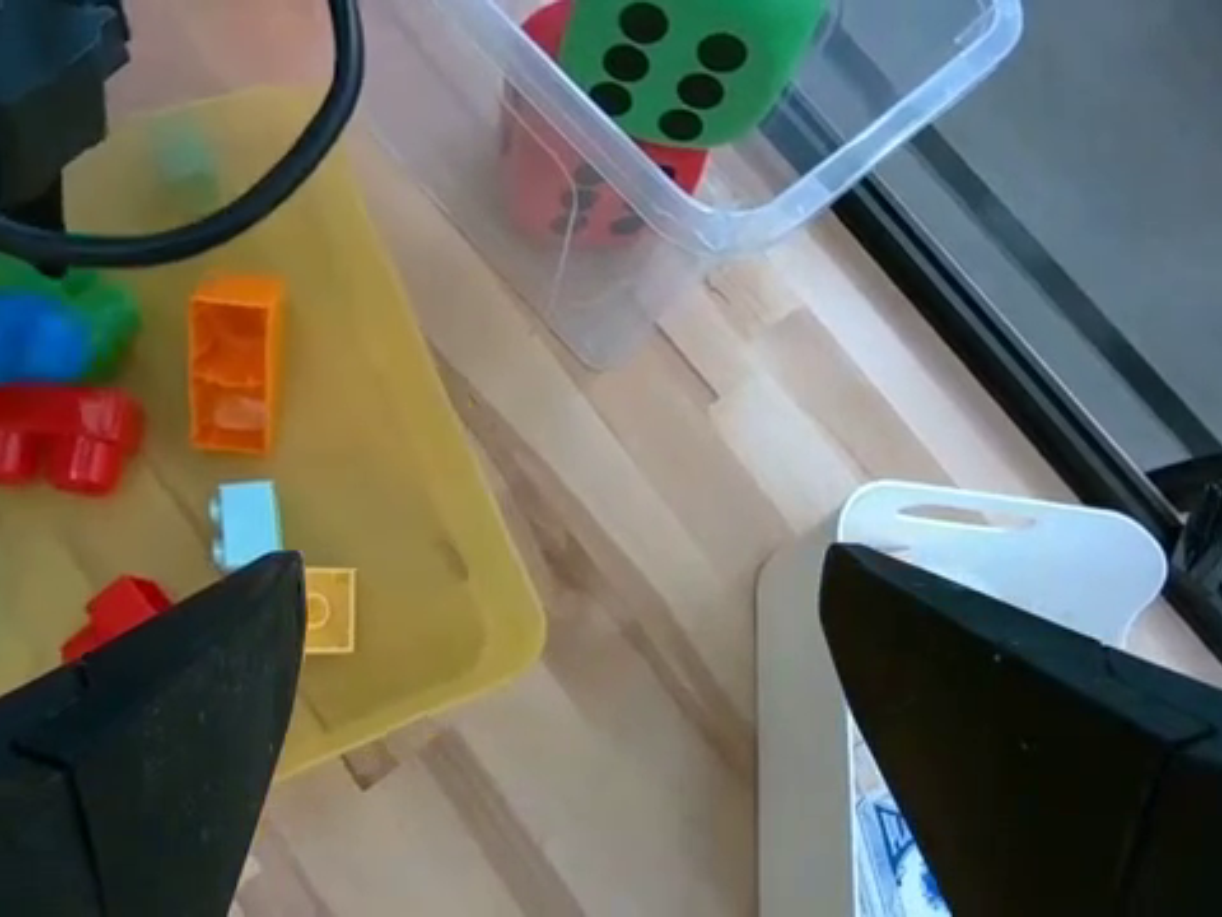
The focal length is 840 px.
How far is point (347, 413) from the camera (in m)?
0.37
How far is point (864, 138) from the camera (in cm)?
26.1
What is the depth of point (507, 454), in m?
0.37
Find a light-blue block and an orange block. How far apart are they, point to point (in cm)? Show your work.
Light-blue block: at (245, 500), depth: about 31.1 cm
Orange block: at (235, 309), depth: about 31.8 cm
Offset across the image: about 7.3 cm
Depth offset = 31.8 - 31.1 = 0.7 cm
Distance = sqrt(offset across the image^2 + depth offset^2) = sqrt(7.3^2 + 0.7^2) = 7.3 cm
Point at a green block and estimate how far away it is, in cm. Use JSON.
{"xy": [681, 64], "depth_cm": 29.1}
